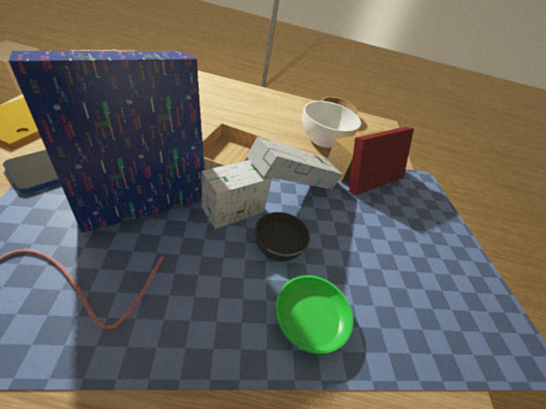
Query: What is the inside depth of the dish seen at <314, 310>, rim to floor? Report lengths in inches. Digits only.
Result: 0.5
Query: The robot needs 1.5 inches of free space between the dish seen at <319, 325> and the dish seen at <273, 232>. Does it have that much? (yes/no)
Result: No
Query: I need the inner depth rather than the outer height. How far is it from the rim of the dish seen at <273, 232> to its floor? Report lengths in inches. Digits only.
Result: 0.5
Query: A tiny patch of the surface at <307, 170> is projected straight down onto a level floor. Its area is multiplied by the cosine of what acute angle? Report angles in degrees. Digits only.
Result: 90
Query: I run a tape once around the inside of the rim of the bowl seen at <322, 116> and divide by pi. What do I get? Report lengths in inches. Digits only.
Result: 4.1
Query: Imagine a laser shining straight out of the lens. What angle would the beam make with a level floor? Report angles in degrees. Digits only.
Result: 44
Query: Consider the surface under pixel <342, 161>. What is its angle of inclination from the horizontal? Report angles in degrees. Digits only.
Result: 90
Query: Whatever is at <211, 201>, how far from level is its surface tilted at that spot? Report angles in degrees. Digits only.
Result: 90
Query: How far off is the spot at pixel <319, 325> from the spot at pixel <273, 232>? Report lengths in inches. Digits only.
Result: 5.0
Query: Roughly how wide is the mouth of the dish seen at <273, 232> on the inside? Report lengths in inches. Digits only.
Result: 2.6
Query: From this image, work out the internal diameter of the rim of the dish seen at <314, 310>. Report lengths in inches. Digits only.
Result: 3.0
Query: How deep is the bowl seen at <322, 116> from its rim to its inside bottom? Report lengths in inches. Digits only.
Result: 2.0
